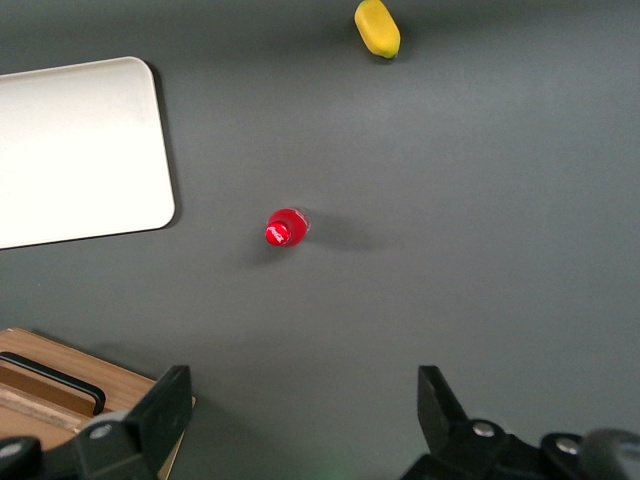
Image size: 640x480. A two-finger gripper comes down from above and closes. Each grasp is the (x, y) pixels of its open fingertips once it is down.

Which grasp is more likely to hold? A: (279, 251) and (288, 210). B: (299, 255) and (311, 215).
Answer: A

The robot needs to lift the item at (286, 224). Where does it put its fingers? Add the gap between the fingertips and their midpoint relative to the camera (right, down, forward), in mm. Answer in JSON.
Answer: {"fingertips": [[271, 210], [300, 246]], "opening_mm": 58, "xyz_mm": [-49, -15, 496]}

